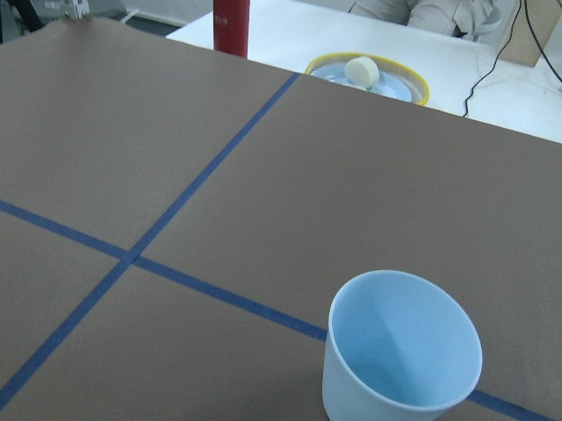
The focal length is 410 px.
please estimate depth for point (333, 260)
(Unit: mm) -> Roughly 351 mm.
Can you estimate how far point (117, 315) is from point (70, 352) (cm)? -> About 3.7 cm apart.
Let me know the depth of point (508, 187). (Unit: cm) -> I'd say 45.1 cm.
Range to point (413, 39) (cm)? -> It's roughly 106.7 cm from the lens.
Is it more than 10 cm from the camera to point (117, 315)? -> Yep
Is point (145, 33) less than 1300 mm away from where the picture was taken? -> Yep
